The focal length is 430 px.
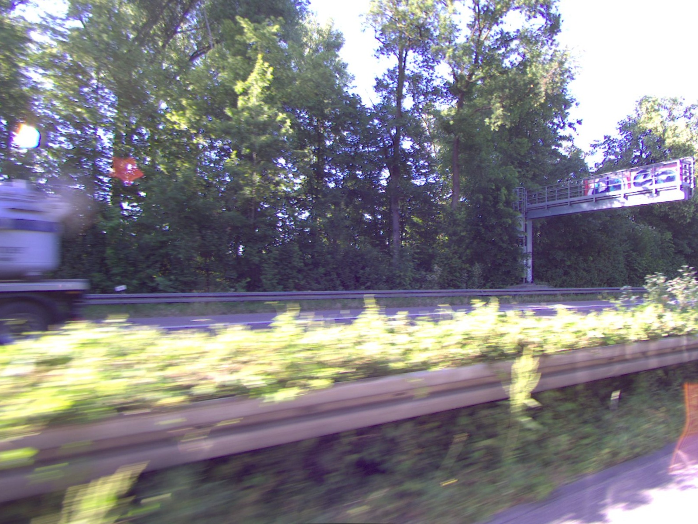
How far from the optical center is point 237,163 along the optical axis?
18.6m

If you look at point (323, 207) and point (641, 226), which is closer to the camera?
point (323, 207)

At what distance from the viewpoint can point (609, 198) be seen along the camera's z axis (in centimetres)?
2377

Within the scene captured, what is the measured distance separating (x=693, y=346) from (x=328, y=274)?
1700cm

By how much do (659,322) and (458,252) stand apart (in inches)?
849

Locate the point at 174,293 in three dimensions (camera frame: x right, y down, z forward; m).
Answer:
(-6.19, 1.08, 15.24)

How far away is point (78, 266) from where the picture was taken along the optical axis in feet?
29.7

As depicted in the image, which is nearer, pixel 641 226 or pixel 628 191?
pixel 628 191

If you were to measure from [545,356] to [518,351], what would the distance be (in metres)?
0.36

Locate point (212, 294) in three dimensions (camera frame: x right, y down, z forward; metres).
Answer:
(-5.05, 1.15, 15.89)

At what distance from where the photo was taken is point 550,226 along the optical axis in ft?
101

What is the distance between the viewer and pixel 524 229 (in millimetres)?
28483

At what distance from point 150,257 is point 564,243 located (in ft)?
95.4

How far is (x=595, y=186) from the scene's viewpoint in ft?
82.8

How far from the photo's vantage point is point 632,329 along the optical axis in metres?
4.49

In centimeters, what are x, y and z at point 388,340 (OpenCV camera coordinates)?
(32, 61, 348)

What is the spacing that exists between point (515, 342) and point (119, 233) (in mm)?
9083

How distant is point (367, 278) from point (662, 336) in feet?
59.5

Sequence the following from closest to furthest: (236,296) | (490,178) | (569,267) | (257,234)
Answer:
(236,296) → (257,234) → (490,178) → (569,267)

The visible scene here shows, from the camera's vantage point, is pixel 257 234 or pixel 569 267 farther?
pixel 569 267

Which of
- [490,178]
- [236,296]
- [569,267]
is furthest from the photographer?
[569,267]

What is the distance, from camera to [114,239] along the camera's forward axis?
9.50 m

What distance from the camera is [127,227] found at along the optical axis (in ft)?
32.1
